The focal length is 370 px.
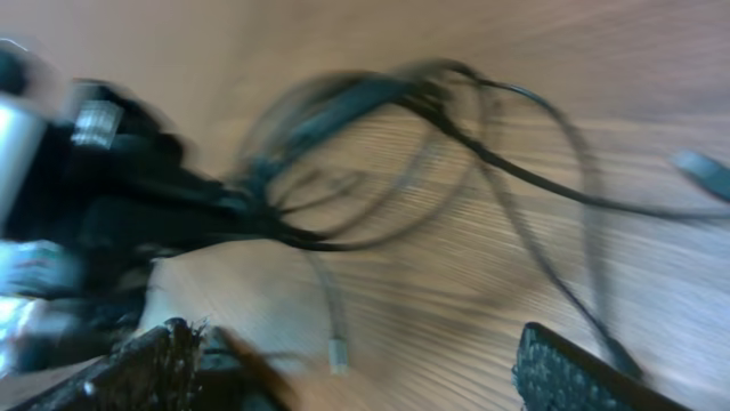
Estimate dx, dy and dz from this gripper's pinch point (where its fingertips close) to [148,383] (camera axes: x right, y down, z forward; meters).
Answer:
(-0.044, 0.003, -0.018)

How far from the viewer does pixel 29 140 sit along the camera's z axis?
113 mm

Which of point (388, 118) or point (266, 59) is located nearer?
point (388, 118)

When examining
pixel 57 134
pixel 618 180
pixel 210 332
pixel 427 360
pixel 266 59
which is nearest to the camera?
pixel 57 134

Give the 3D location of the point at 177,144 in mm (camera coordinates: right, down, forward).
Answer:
(-108, -35, 216)

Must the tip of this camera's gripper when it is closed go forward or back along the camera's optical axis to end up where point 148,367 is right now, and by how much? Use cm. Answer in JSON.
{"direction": "back", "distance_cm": 1.9}

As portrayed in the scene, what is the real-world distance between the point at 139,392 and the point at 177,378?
1.4cm

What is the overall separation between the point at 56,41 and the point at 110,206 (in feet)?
2.640

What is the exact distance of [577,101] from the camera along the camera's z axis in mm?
306

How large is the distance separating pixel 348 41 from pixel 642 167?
47.6cm

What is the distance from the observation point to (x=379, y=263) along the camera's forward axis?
0.405m

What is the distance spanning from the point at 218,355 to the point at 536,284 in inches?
16.39

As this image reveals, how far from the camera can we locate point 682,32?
10.55 inches

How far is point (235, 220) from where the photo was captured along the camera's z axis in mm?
175

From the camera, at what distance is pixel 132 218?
15.8cm

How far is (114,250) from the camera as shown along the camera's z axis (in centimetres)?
15.8

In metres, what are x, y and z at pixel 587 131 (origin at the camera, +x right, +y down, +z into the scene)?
(0.180, -0.057, 0.292)

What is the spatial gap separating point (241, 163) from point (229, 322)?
32.1 centimetres

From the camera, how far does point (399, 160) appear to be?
433mm

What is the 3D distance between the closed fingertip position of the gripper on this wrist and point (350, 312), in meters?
0.329

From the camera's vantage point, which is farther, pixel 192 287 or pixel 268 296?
pixel 192 287

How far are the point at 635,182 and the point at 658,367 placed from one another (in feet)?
0.396

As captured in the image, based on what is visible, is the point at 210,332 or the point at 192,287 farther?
the point at 192,287

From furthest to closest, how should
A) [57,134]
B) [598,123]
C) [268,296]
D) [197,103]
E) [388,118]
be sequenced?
[197,103], [268,296], [388,118], [598,123], [57,134]

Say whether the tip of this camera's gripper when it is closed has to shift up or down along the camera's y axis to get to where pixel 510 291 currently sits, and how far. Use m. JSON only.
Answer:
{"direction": "down", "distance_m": 0.036}

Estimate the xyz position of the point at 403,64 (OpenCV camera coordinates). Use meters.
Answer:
(0.054, -0.183, 0.485)

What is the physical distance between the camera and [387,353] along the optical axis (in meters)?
0.360
